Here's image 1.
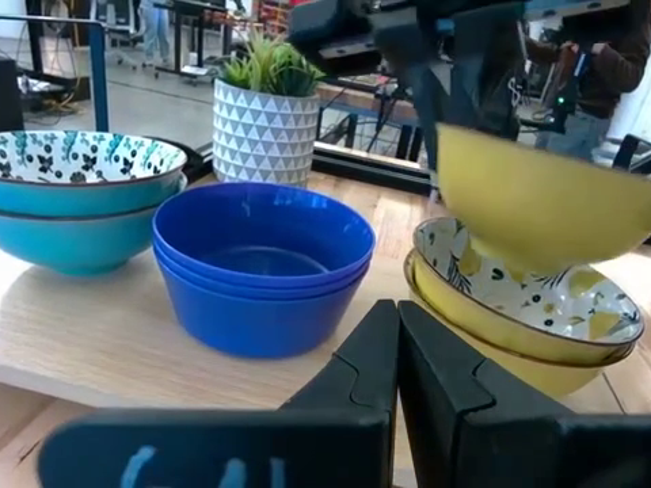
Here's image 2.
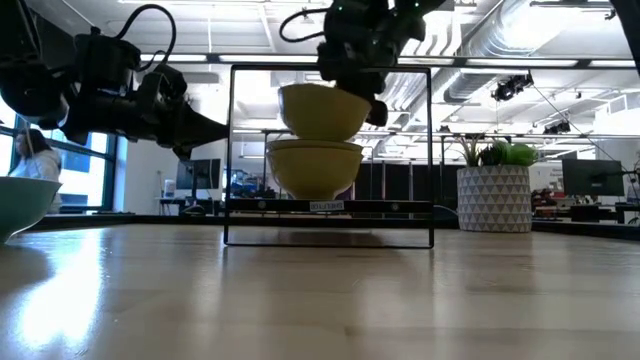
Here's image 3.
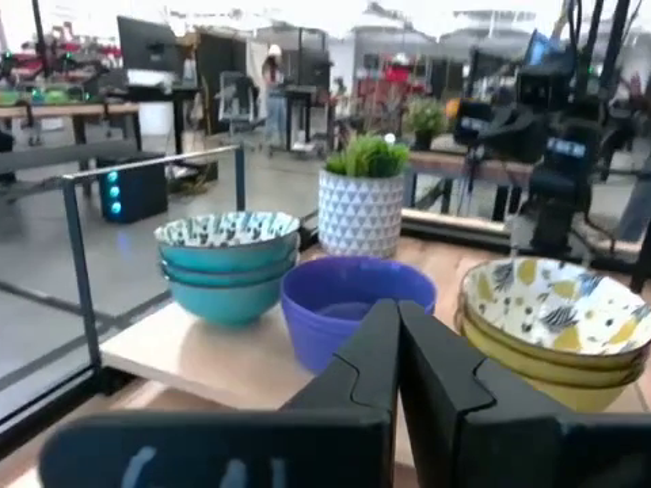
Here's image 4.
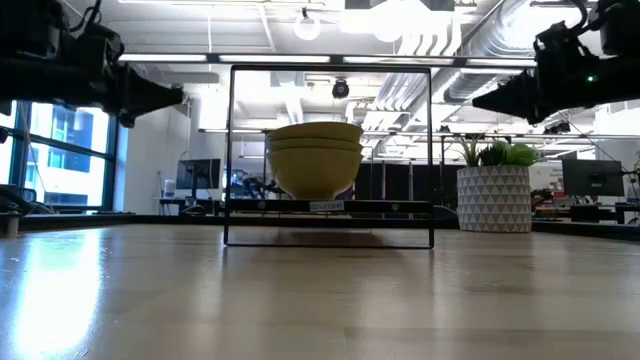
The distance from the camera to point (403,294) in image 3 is 37.9 centimetres.
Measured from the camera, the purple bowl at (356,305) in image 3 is 39.8 centimetres away.
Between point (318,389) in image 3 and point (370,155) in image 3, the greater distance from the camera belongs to point (370,155) in image 3.
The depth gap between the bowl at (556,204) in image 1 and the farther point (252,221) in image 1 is 13.3 centimetres.
